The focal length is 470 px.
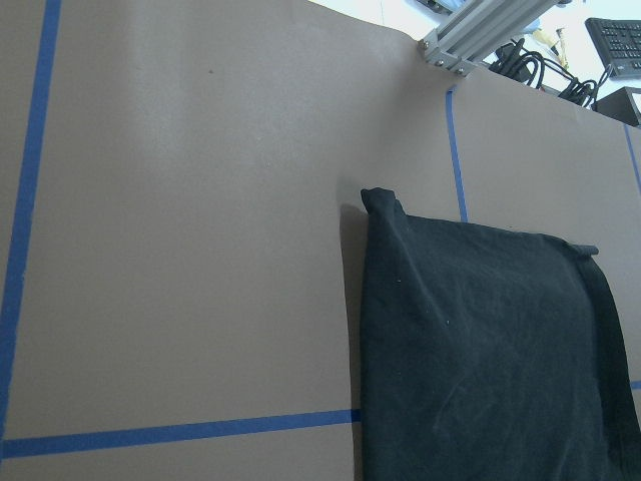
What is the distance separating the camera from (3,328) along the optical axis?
0.907 ft

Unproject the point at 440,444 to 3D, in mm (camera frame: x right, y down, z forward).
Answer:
(101, 171, 395)

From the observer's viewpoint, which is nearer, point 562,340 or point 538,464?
point 538,464

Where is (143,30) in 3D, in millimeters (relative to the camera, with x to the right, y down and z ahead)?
(-143, -172, 375)

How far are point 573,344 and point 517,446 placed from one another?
0.14 m

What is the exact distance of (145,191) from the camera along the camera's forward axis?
34.1 cm

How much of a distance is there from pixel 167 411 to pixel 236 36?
31.8 centimetres

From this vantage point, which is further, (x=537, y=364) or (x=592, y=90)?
(x=592, y=90)

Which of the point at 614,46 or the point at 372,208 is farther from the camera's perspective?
the point at 614,46

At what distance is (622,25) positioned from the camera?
1089 millimetres

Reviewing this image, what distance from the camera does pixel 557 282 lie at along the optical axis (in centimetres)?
53.1

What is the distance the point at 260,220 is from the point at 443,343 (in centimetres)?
18.9

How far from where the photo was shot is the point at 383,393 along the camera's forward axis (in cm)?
37.7

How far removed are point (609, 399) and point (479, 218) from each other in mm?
249

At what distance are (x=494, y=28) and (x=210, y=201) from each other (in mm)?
350

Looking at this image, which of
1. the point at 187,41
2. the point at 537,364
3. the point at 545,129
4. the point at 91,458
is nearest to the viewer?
the point at 91,458

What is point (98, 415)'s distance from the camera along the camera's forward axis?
0.29 m

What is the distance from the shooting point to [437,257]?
45.2 cm

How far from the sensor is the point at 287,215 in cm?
39.5

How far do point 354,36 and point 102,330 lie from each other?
0.38 metres

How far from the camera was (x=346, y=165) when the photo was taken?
0.44m

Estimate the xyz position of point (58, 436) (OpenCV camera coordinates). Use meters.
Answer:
(-0.156, 0.115, 0.275)

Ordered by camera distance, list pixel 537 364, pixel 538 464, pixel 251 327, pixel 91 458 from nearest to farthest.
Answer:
1. pixel 91 458
2. pixel 251 327
3. pixel 538 464
4. pixel 537 364
